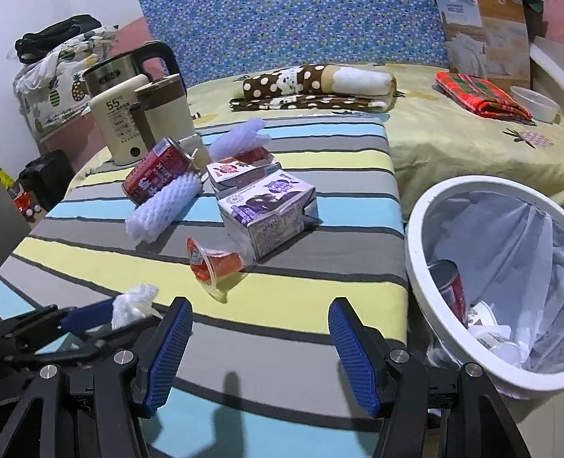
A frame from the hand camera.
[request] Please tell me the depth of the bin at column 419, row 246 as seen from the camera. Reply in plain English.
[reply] From the lens, the bin at column 419, row 246 is about 19.3cm away.
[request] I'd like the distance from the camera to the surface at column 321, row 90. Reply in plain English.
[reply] Along the camera's viewing axis, the surface at column 321, row 90 is 71.4cm out.
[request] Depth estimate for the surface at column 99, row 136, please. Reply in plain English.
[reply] Relative to the camera, the surface at column 99, row 136 sits at a depth of 98.8cm.
